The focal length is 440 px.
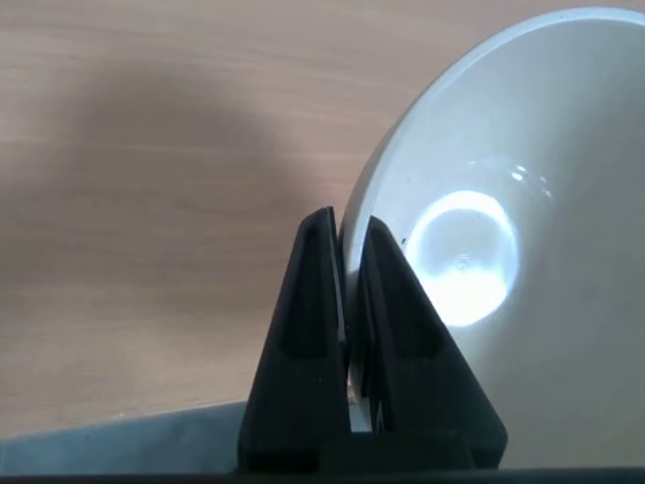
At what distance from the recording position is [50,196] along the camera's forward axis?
0.655 ft

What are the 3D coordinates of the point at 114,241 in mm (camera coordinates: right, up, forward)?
(-97, 0, 202)

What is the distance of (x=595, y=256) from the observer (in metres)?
0.163

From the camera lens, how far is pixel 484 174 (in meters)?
0.157

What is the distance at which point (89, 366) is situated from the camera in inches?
6.90

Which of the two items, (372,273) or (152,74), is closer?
(372,273)

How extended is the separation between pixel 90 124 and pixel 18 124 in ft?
0.106

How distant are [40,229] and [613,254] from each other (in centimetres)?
23.4

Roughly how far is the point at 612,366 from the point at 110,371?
0.190 meters

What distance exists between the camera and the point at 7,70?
8.66 inches

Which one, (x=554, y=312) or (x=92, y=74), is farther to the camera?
(x=92, y=74)

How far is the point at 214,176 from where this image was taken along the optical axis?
240 millimetres

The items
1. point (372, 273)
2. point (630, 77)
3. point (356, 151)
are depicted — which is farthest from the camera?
point (356, 151)

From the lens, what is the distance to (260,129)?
10.59 inches

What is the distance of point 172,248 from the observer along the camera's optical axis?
0.212m

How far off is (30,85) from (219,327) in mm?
159

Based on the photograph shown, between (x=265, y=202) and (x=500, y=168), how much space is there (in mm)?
130

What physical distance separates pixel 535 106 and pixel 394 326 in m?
0.102

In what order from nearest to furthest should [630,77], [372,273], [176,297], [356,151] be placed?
[372,273], [630,77], [176,297], [356,151]

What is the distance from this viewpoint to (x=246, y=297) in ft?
0.707

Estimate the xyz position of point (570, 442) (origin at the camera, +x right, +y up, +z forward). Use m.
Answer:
(0.080, -0.065, 0.143)

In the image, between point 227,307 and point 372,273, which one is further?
point 227,307

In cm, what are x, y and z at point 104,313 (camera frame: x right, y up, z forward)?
(-9.4, -3.1, 18.6)
